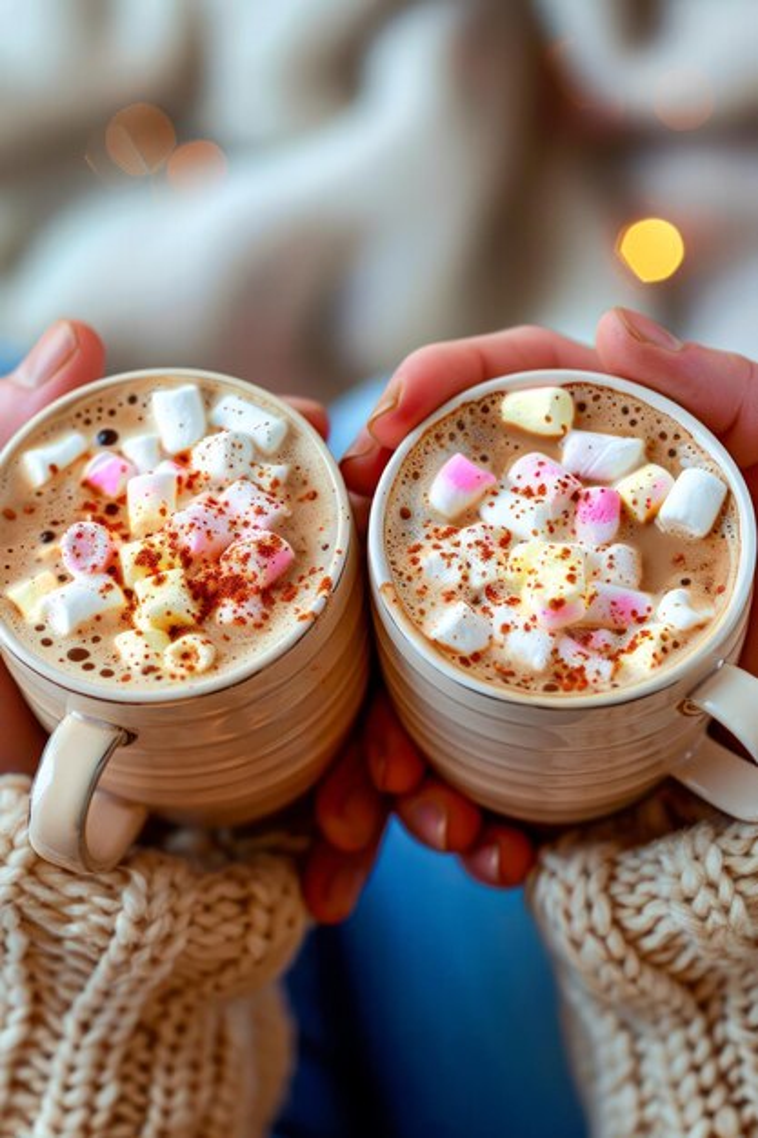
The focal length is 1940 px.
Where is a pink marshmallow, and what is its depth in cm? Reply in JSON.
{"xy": [259, 559], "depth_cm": 45.3}
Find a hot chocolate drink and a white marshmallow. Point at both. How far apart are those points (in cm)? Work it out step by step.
Hot chocolate drink: pixel (562, 539), depth ≈ 46.1 cm
White marshmallow: pixel (82, 602), depth ≈ 45.1 cm
Offset in the image plane ≈ 11.3 cm
Depth offset = 46.1 - 45.1 = 1.0 cm
Total distance = sqrt(offset in the image plane^2 + depth offset^2) = sqrt(11.3^2 + 1.0^2) = 11.3 cm
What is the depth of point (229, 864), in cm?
50.7
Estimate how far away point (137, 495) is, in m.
0.466
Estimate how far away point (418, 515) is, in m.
0.466
